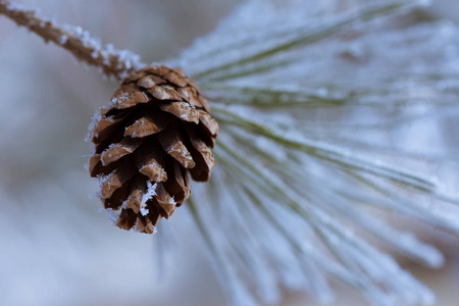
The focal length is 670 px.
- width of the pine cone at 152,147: 3.7 cm.
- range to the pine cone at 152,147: 19.2 cm.
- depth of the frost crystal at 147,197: 18.1 cm.
